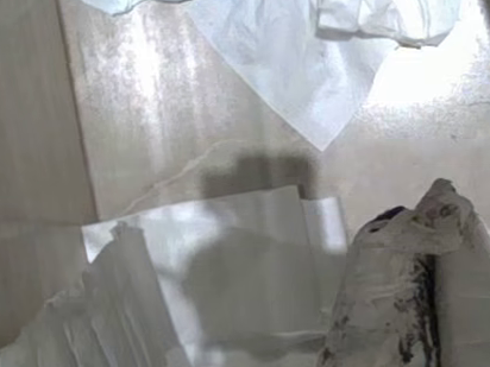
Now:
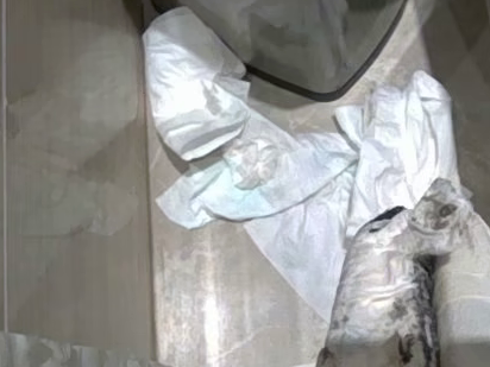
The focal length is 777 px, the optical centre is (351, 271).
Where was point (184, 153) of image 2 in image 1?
out of view
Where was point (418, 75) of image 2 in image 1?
out of view
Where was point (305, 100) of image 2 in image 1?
out of view
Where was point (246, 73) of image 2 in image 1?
out of view
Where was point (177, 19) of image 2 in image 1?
out of view
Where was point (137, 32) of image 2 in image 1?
out of view
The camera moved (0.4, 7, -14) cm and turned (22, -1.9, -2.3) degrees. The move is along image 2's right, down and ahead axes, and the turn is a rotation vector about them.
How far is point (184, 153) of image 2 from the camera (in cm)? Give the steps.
Match in image 1: out of view, so can't triangulate
Estimated depth ≈ 69.1 cm
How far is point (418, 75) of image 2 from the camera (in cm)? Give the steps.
Match in image 1: out of view, so can't triangulate
Estimated depth ≈ 71.8 cm
